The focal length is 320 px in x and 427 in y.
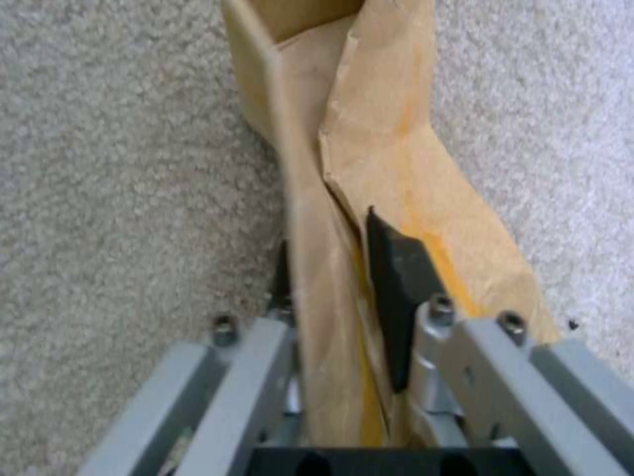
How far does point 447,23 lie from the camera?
17.3 cm

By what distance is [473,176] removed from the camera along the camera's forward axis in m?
0.171

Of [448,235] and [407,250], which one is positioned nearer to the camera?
[407,250]

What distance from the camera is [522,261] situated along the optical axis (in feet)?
0.516

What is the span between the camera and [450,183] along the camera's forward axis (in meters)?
0.153

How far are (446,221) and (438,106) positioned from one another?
0.166ft

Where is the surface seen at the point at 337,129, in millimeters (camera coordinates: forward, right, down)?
(131, 8, -33)

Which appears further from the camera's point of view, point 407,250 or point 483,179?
point 483,179

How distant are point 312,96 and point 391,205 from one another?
4.8 centimetres

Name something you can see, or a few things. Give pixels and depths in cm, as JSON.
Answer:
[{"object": "tan cardboard tray", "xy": [369, 152], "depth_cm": 13.9}]

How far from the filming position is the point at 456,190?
0.501 ft

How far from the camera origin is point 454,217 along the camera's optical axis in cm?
14.9

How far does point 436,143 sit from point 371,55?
0.047 metres

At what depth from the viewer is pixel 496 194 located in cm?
17.4

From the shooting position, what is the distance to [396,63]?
13.5 centimetres

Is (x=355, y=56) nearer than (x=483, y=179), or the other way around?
(x=355, y=56)

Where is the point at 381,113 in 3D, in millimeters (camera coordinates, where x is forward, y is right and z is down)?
(138, 27, -41)
